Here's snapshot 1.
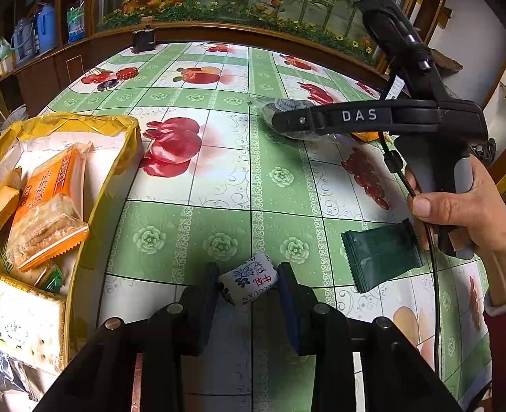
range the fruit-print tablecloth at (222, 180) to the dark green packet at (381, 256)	15 cm
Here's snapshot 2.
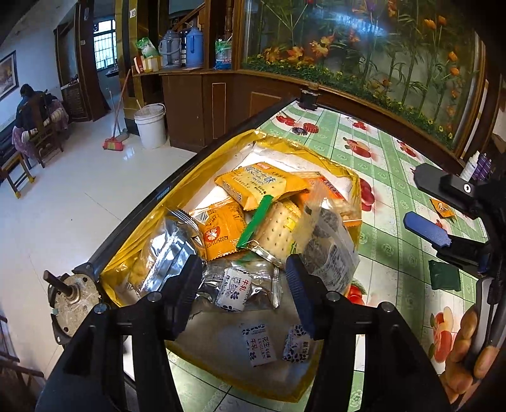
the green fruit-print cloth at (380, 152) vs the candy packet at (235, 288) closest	The candy packet
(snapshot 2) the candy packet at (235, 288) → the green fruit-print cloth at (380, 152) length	49 cm
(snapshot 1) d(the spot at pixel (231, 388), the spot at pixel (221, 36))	126 cm
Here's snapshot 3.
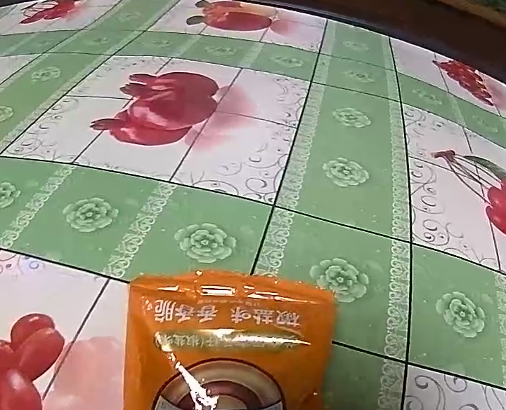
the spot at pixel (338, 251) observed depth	17 cm
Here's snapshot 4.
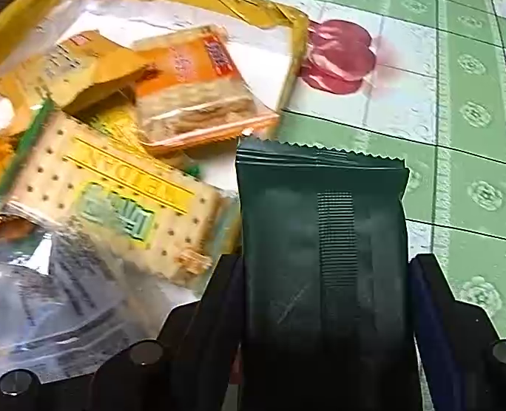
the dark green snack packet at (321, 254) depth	12 cm
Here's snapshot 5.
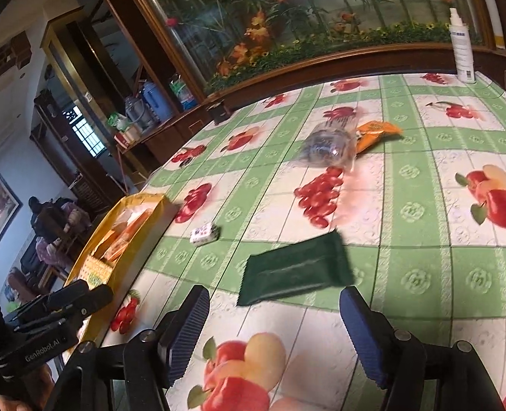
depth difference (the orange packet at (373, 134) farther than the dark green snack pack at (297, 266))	7 cm
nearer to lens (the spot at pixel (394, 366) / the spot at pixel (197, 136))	The spot at pixel (394, 366)
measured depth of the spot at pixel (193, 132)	156 cm
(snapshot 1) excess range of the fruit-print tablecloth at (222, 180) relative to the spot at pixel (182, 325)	10 cm
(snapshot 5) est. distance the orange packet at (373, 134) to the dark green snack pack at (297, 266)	19 cm
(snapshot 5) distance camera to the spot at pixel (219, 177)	39 cm
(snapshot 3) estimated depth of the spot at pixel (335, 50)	34 cm
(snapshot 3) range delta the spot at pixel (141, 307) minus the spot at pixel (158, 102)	-12 cm
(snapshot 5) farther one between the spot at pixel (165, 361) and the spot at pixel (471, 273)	The spot at pixel (471, 273)
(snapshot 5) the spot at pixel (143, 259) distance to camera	31 cm
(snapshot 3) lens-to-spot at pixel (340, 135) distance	23 cm
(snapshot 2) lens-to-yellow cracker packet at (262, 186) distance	20 cm
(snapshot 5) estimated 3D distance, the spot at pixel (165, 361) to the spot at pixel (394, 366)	8 cm
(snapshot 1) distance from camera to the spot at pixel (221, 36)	85 cm
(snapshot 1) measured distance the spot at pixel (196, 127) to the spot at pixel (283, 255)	15 cm
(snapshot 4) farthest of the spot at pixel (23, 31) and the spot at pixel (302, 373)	The spot at pixel (23, 31)
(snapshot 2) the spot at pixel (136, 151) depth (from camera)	169 cm
